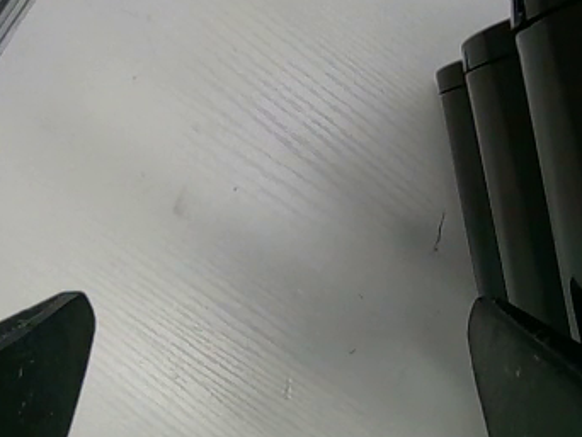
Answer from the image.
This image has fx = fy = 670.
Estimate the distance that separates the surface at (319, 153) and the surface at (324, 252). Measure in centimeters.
4.0 cm
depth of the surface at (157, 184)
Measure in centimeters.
27.9 cm
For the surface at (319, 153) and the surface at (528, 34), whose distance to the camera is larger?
The surface at (319, 153)
